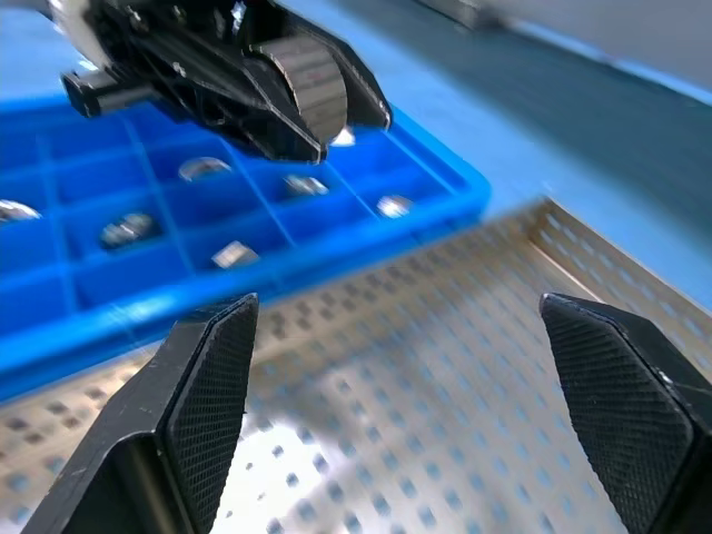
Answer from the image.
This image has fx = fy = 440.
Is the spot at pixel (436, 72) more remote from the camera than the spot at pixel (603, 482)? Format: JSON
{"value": true}
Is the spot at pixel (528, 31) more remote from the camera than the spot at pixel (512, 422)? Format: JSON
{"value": true}
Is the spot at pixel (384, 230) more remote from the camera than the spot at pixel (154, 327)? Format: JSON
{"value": true}
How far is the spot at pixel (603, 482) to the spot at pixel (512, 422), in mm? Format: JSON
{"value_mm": 155}
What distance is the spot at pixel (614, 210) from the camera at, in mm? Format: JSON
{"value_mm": 353}
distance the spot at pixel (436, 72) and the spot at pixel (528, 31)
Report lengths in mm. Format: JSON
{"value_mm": 249}
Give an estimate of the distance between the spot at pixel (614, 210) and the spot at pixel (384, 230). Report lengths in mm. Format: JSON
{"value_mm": 233}
